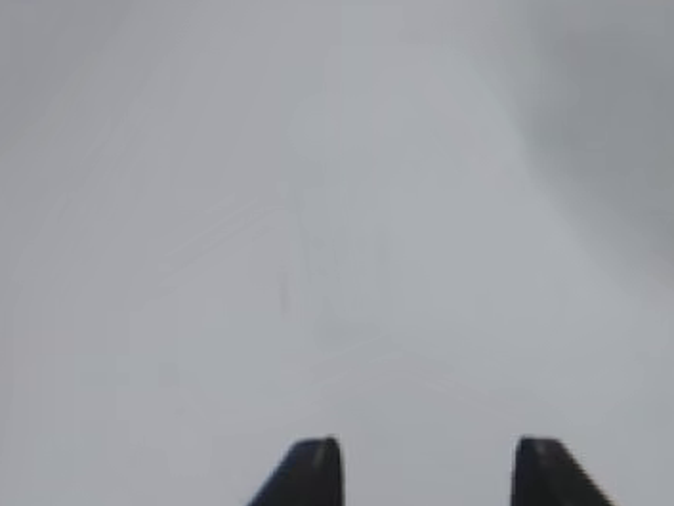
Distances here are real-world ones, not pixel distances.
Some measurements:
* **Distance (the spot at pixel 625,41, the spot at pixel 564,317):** 24 cm
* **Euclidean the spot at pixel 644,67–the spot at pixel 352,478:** 34 cm
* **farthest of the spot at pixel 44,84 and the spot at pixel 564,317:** the spot at pixel 44,84
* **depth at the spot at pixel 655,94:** 57 cm
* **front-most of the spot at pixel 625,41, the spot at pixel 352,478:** the spot at pixel 352,478
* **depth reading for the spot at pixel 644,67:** 59 cm
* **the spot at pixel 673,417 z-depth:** 41 cm
